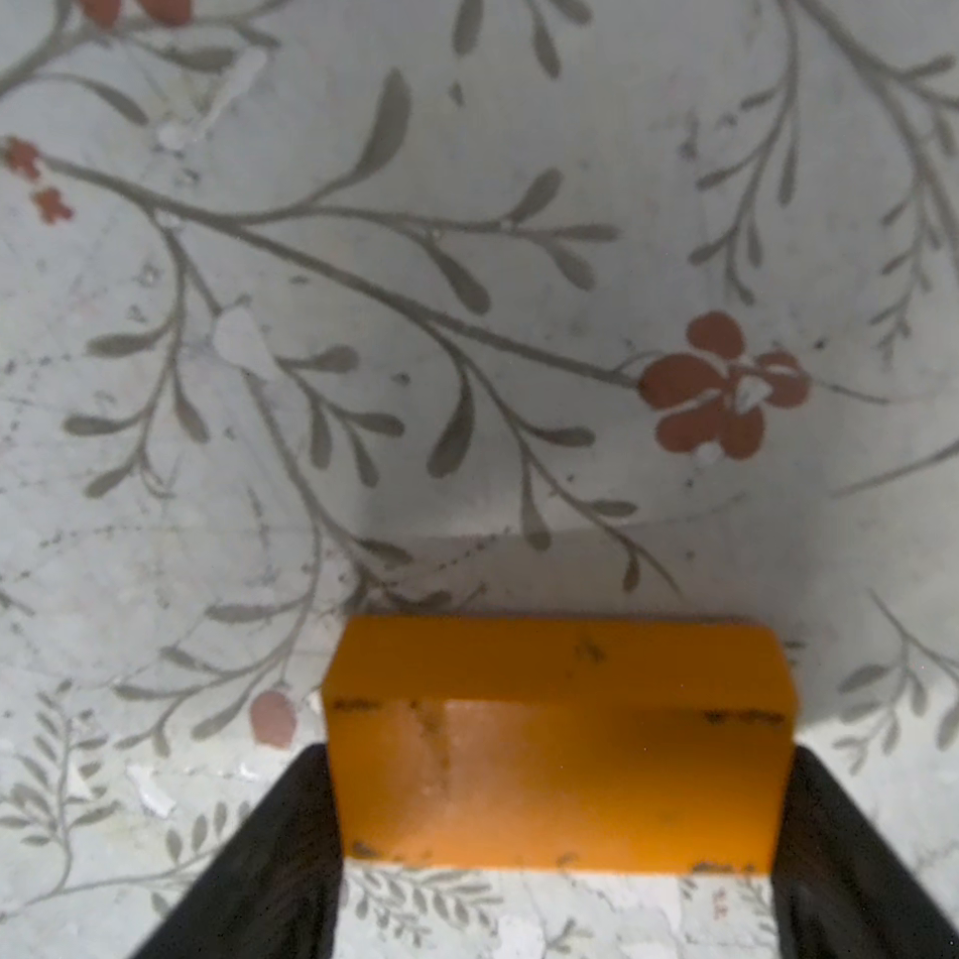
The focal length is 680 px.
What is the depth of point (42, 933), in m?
0.120
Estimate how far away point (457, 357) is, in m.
0.082
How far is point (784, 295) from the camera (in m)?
0.078
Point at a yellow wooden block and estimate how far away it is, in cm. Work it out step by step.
Pixel: (525, 741)
Endpoints: (327, 740), (792, 748)
Size in the image = √((792 − 327)² + (748 − 740)²) = 465 px
Actual size ≈ 5.7 cm
Distance = focal length × actual size ÷ size in the image = 680 × 5.7 ÷ 465 = 8.3 cm
